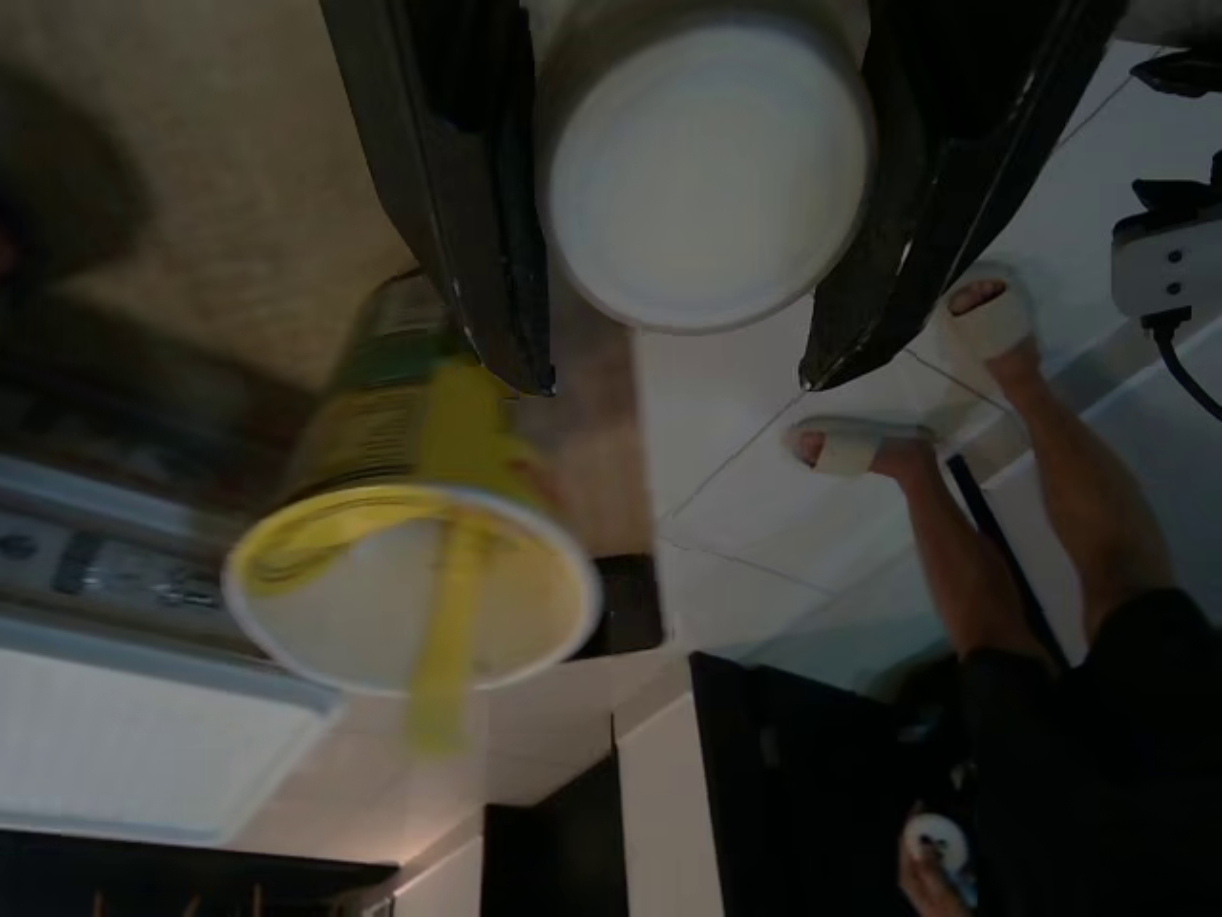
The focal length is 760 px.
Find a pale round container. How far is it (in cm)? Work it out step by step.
Position in the image: (707, 128)
Endpoints: (541, 166), (871, 166)
Apparent size = 871 - 541 = 330 px
Actual size ~ 3.2 cm
Depth = focal length * actual size / apparent size = 760 * 3.2 / 330 = 7.4 cm
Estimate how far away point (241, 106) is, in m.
0.194
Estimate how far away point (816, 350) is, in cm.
10.5
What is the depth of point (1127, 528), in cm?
98.7
